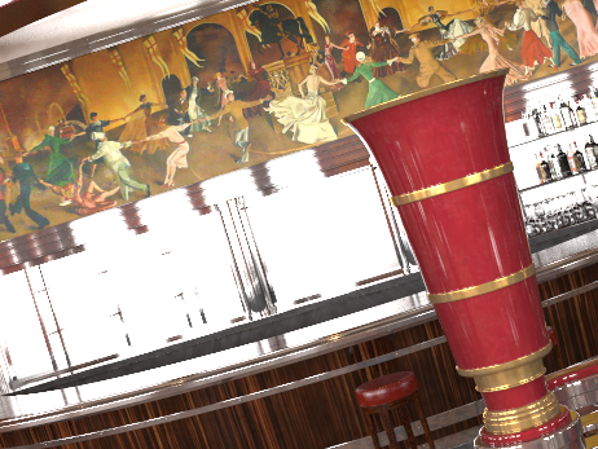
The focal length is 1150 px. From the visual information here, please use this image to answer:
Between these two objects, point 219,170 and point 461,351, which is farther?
point 219,170

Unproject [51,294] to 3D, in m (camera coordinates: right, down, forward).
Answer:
(-2.18, 0.61, 10.24)

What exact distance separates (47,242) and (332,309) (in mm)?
2528

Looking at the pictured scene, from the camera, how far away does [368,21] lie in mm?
9635

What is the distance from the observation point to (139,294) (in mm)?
10167

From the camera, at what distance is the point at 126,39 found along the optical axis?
32.1 feet

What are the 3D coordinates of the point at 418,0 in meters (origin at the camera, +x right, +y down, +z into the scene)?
(1.01, -1.89, 9.58)

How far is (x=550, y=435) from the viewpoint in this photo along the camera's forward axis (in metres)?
2.42

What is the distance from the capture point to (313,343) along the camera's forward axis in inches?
263

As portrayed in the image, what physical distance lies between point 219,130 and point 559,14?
3035mm

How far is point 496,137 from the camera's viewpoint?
2.42 metres

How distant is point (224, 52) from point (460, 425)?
166 inches

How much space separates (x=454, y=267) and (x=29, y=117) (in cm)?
805

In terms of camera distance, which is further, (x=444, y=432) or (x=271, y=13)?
(x=271, y=13)

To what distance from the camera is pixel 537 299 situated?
97.4 inches

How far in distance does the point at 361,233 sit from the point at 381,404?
382cm

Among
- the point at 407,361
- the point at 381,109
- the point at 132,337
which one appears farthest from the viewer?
the point at 132,337

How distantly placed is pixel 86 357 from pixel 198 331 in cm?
104

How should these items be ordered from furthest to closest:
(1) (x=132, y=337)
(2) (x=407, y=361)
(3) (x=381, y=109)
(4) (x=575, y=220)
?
(1) (x=132, y=337) → (4) (x=575, y=220) → (2) (x=407, y=361) → (3) (x=381, y=109)

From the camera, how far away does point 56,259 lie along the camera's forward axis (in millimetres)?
10206

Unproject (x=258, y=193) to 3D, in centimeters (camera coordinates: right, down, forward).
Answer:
(-35, -27, 1000)

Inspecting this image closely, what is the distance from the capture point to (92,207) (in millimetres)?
9952
